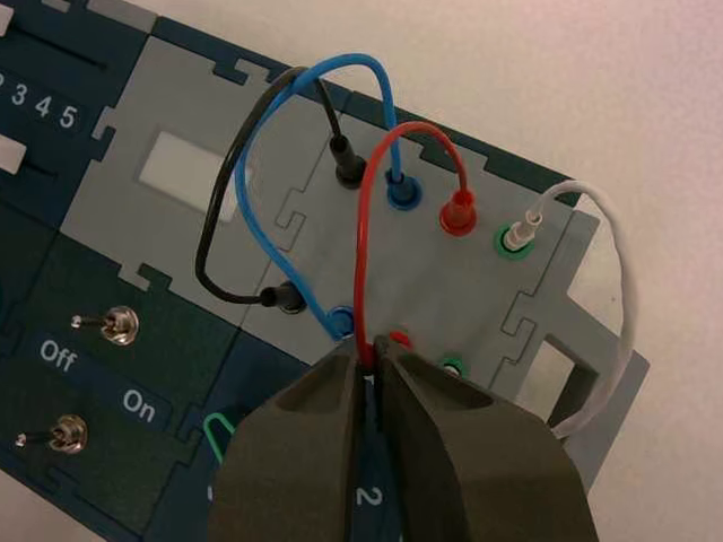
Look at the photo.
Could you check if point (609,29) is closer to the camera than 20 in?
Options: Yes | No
Yes
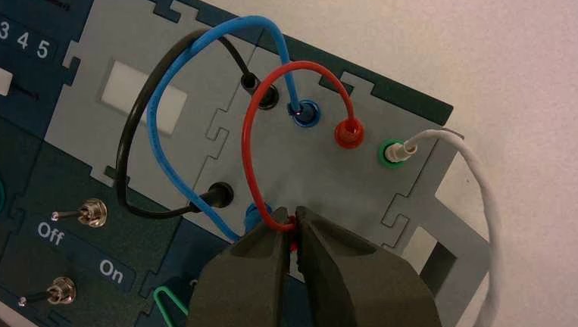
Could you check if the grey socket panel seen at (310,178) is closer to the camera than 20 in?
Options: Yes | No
Yes
